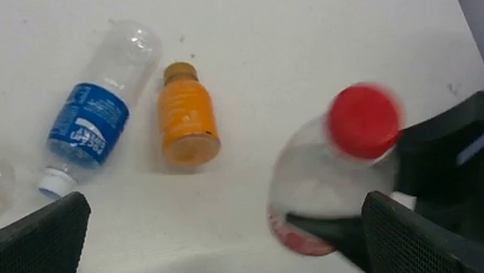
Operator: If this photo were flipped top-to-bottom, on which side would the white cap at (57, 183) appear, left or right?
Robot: left
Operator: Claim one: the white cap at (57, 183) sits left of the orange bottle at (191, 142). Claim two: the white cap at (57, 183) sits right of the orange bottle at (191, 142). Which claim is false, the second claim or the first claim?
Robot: the second claim
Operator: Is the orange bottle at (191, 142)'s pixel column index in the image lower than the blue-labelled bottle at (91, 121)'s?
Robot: no
